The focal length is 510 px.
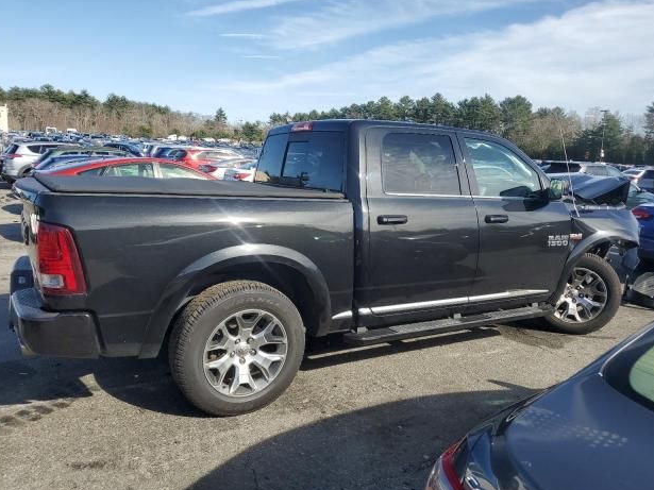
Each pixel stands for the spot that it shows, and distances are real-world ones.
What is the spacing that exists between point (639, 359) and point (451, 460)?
2.81 ft

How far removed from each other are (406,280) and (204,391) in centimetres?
172

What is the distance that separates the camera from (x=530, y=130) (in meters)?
45.3

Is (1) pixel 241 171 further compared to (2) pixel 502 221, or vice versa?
(1) pixel 241 171

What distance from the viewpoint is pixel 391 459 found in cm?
295

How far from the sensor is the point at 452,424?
336 cm

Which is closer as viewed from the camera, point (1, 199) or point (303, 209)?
point (303, 209)

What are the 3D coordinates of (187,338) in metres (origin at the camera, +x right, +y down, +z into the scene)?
(-0.87, 0.58, 3.15)

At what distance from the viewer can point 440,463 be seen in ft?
5.69

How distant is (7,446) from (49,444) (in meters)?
0.22

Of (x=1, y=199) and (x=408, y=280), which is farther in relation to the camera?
(x=1, y=199)

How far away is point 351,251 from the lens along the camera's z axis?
146 inches

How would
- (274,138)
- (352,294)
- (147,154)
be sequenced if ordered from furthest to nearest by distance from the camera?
(147,154), (274,138), (352,294)

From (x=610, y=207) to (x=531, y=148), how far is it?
3688 centimetres

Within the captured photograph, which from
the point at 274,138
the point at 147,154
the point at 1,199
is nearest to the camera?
the point at 274,138

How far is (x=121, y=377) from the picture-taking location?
3.94 m

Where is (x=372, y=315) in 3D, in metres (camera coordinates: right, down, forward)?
(0.35, 0.54, 3.89)

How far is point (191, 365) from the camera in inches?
125

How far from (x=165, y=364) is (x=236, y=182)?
1.65 metres

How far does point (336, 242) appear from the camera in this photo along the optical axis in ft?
12.0

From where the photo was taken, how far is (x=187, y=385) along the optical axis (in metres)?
3.18

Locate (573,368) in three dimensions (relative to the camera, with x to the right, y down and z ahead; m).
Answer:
(2.14, 1.07, 4.37)

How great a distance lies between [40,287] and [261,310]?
4.29 ft
